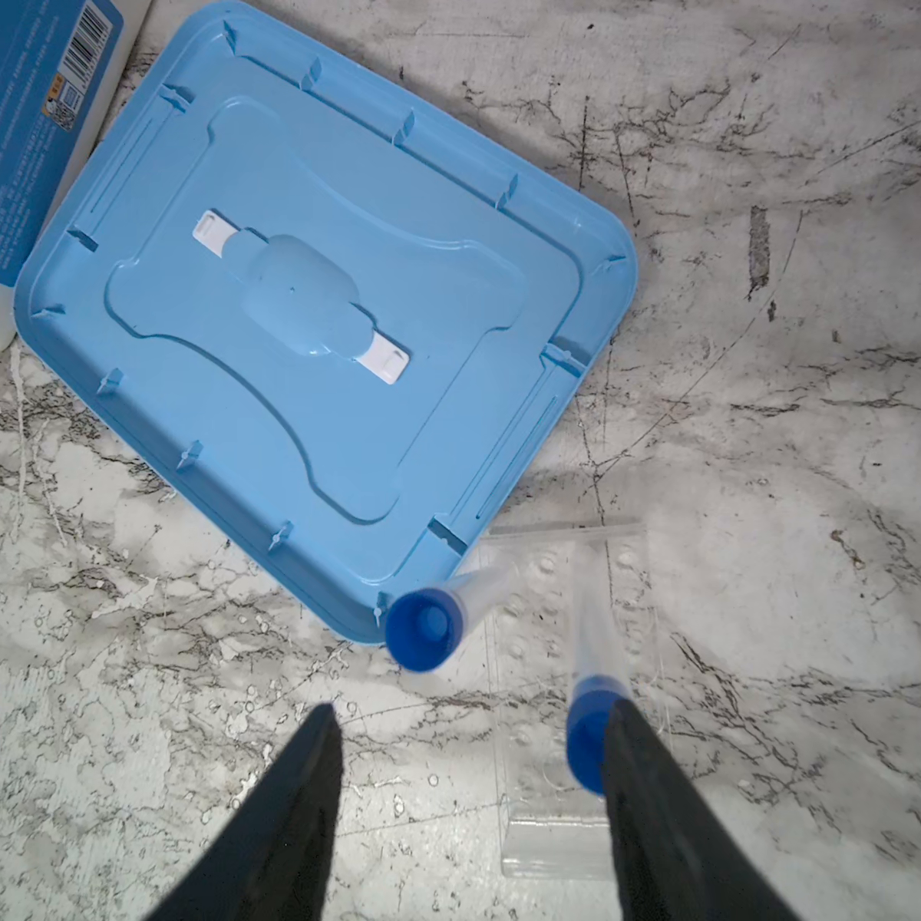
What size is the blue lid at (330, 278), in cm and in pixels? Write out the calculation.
Physical size ≈ 25.1 cm
Opposite edges: (187, 496), (441, 112)
Size in the image = √((441 − 187)² + (496 − 112)²) = 460 px
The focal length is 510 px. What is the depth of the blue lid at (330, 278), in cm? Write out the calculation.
Distance = focal length × physical size ÷ size in the image = 510 × 25.1 ÷ 460 = 27.8 cm
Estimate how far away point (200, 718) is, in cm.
28.8
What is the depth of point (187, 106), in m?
0.33
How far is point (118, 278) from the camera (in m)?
0.33
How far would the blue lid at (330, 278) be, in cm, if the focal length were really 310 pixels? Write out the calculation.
Distance = focal length × physical size ÷ size in the image = 310 × 25.1 ÷ 460 = 16.9 cm
